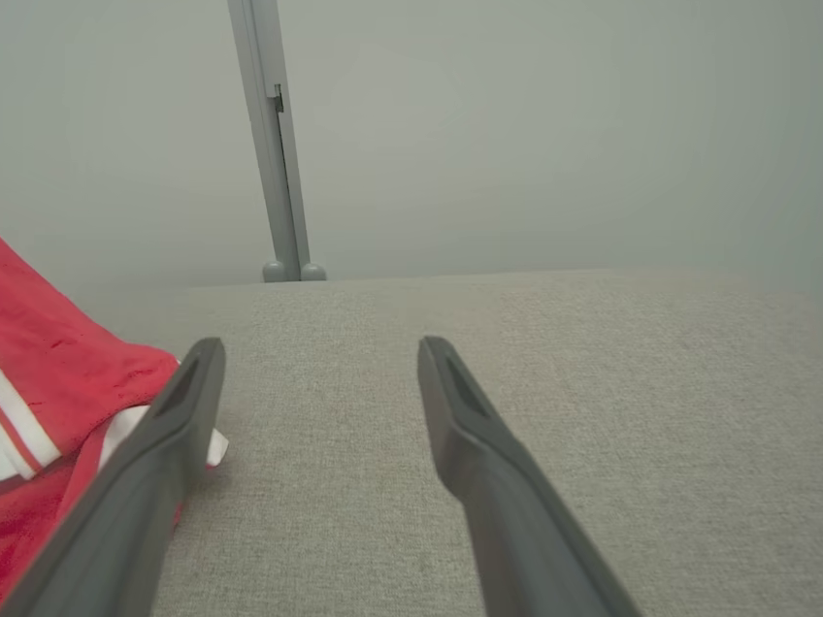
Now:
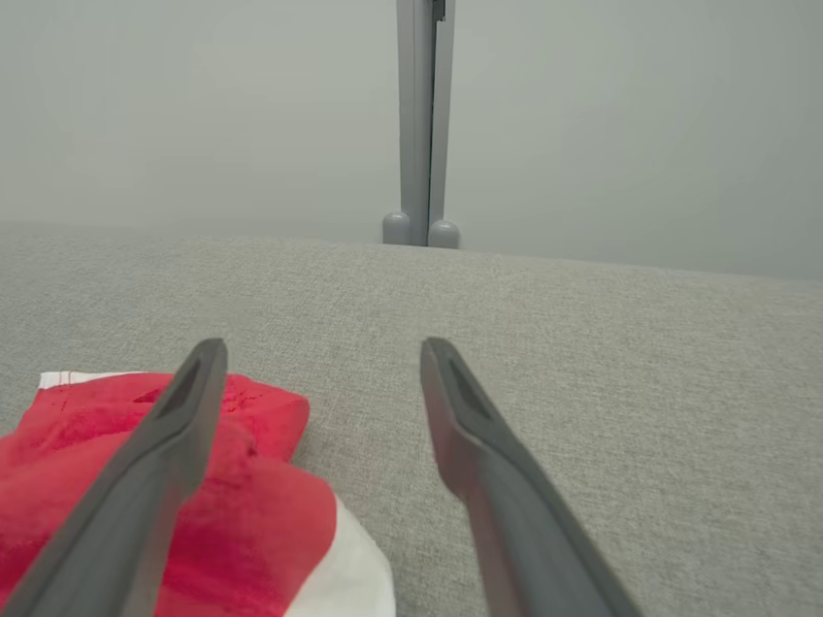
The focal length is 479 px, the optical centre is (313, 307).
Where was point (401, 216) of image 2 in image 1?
[277, 264]
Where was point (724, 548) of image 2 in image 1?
hidden
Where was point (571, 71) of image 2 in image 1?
[381, 143]
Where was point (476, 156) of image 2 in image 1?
[326, 211]
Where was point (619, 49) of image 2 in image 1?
[410, 126]
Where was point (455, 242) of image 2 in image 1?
[323, 280]
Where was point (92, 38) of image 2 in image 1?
out of view
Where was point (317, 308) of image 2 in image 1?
[203, 330]
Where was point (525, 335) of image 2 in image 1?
[346, 326]
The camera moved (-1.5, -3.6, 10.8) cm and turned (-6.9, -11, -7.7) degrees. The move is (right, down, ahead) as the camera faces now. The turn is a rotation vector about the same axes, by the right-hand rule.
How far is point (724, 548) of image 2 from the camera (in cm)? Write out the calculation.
In image 1: hidden, so can't triangulate
Depth by eye ≈ 15.3 cm
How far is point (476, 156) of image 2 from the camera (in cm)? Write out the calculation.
In image 1: (326, 211)
Lens distortion: small
Without the rotation = (326, 211) rotated by (6.9, 11, 7.7) degrees = (439, 155)
Parallax in x = 439 - 476 = -37 px
Pixels from centre = 439 - 313 = 126 px
Depth = (focal length · move right - pixels from centre · move ahead) / parallax = (479 · (-1.5) - 126 · 10.8) / (-37) = (-718.5 - 1360.8) / (-37) = -2079.3 / (-37) = 56.2 cm
